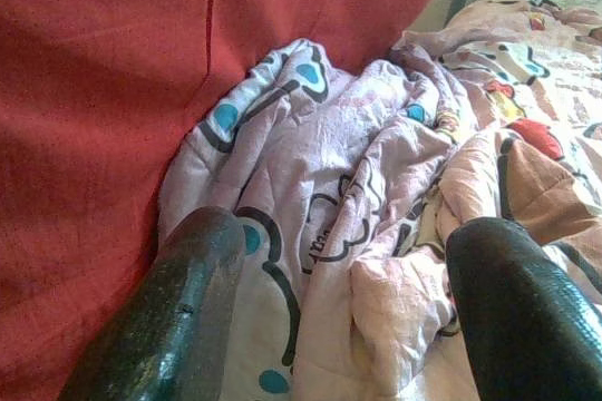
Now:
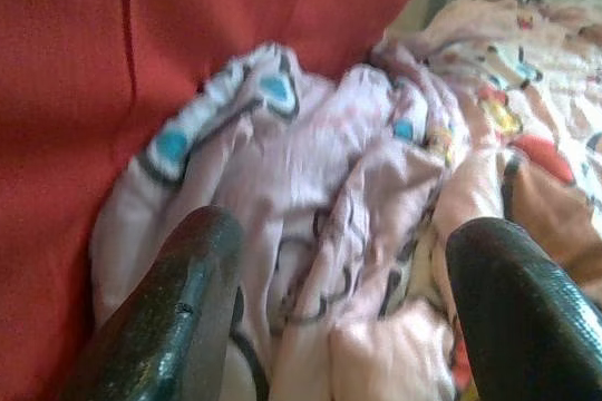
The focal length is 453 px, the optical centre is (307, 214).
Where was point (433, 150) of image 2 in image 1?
[441, 131]
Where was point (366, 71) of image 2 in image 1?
[385, 64]
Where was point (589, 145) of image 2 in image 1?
[585, 133]
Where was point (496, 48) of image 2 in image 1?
[507, 47]
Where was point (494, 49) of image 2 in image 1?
[505, 48]
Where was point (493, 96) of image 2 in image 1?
[501, 89]
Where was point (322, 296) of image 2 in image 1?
[345, 241]
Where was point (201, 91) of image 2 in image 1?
[248, 75]
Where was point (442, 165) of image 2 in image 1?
[448, 143]
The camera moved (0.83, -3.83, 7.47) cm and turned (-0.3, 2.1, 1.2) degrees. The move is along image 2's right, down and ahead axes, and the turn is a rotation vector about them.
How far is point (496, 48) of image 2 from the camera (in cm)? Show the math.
In image 1: (507, 47)
Lens distortion: small
With the camera's turn undone = (507, 47) rotated by (0.3, -2.1, -1.2) degrees = (484, 43)
Parallax in x = 484 − 496 = -12 px
Pixels from centre = 484 − 307 = 177 px
Depth = (focal length × move right − pixels from centre × move ahead) / parallax = (453 × 0.83 − 177 × 7.47) / (-12) = (375.99 − 1322.19) / (-12) = -946.2 / (-12) = 78.9 cm
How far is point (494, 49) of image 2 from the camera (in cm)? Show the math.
In image 1: (505, 48)
Lens distortion: small
With the camera's turn undone = (505, 48) rotated by (0.3, -2.1, -1.2) degrees = (482, 44)
Parallax in x = 482 − 494 = -12 px
Pixels from centre = 482 − 307 = 175 px
Depth = (focal length × move right − pixels from centre × move ahead) / parallax = (453 × 0.83 − 175 × 7.47) / (-12) = (375.99 − 1307.25) / (-12) = -931.26 / (-12) = 77.6 cm
